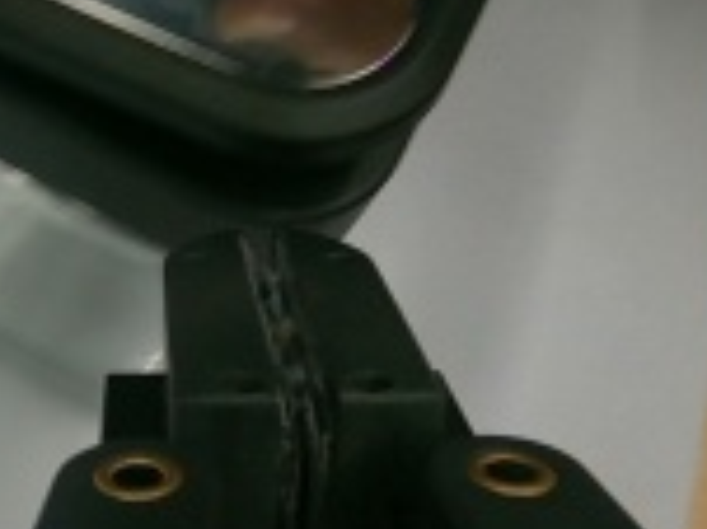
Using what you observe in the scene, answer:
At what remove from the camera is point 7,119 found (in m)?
0.103

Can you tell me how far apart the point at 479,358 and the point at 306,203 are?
0.372 ft

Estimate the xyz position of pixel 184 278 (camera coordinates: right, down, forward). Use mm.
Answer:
(-17, 1, 101)

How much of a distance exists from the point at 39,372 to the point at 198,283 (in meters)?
0.087

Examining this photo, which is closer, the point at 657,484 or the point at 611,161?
the point at 657,484

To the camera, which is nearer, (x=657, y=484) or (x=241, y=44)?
(x=241, y=44)

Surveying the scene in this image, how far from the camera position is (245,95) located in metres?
0.098

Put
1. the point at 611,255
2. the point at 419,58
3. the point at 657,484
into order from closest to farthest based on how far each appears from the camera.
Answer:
1. the point at 419,58
2. the point at 657,484
3. the point at 611,255

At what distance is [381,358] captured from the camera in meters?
0.089

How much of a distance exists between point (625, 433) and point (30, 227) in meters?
0.123

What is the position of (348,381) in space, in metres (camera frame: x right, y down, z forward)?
(-0.001, 0.010, 0.085)

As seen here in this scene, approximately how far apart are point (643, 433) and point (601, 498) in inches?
5.65

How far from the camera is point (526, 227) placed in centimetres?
22.5

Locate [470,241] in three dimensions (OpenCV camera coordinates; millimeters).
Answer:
(23, -5, 219)

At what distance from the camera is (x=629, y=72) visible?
0.836 feet

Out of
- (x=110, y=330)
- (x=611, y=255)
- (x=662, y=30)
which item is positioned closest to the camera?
(x=110, y=330)

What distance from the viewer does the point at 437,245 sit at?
0.216 meters

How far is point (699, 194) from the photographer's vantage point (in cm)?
24.5

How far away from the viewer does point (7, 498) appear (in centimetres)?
16.4

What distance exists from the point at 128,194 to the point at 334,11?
27mm

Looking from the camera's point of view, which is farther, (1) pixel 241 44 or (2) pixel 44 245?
(2) pixel 44 245

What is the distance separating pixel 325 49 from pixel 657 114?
0.167 m

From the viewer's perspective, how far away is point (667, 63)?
0.260 m
